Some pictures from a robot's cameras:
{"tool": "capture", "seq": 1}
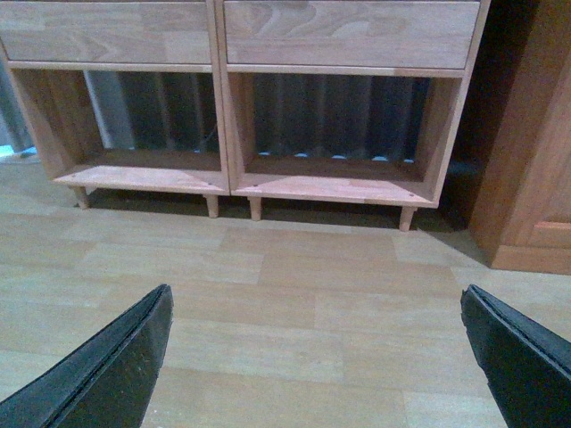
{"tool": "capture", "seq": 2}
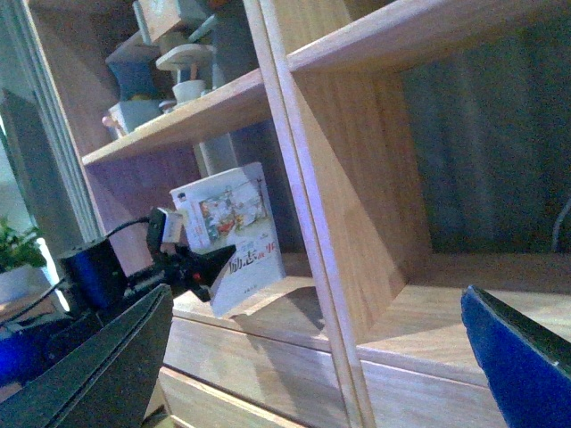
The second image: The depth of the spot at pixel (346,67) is 41 cm.
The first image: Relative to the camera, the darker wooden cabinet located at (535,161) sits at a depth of 79 cm.
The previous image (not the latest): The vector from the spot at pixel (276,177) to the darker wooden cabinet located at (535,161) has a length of 71 cm.
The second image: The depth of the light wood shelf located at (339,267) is 41 cm.
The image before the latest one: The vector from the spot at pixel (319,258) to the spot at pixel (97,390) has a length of 92 cm.
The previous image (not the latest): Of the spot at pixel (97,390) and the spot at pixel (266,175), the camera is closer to the spot at pixel (97,390).
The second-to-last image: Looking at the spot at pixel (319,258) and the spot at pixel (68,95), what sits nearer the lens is the spot at pixel (319,258).
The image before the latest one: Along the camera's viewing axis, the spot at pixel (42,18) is 88 cm out.
